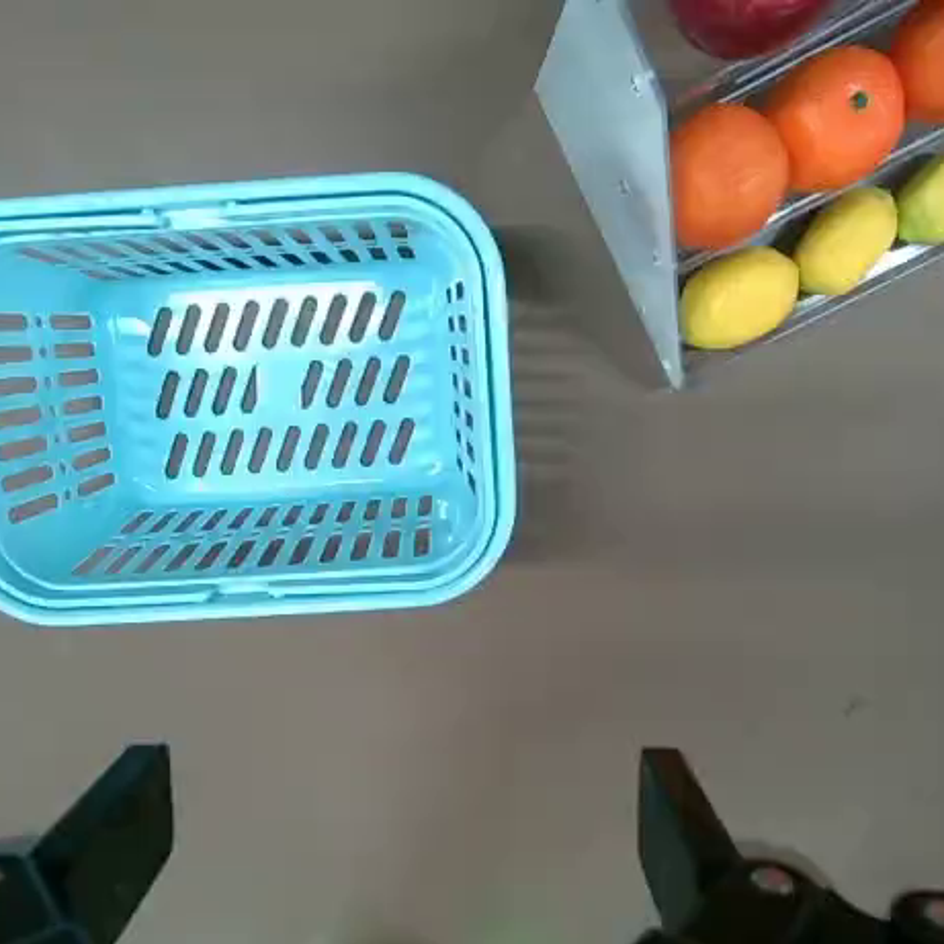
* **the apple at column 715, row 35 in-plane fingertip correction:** right: 118 millimetres and up: 227 millimetres
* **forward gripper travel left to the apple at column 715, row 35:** 215 millimetres
